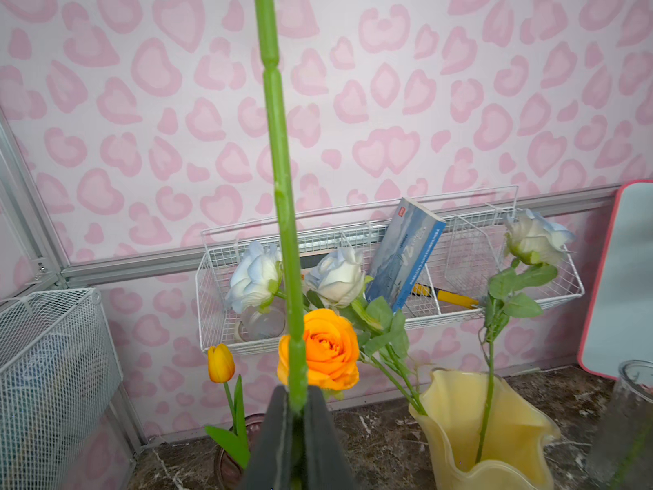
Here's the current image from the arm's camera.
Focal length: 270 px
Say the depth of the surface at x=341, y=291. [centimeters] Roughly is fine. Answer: 28 centimeters
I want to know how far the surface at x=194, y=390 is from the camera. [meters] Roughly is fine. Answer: 0.58 meters
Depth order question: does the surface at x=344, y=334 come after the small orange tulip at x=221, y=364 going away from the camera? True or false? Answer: false
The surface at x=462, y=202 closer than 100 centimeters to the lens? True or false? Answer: true
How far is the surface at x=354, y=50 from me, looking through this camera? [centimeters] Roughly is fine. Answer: 43 centimeters
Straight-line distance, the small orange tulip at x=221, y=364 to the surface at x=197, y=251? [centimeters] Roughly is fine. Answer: 20 centimeters
